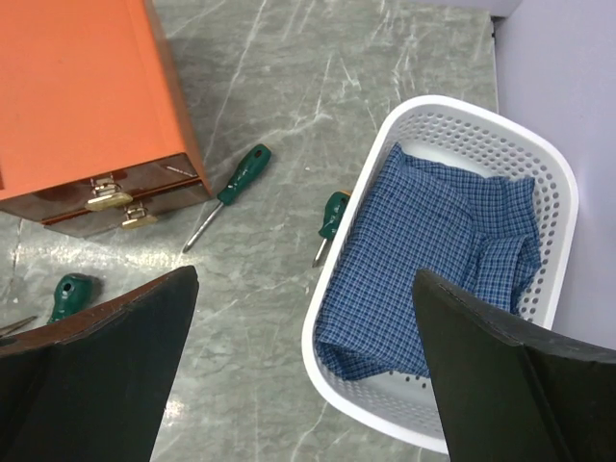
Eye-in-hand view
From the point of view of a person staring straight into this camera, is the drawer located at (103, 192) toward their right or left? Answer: Right.
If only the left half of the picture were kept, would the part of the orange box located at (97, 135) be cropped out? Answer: No.
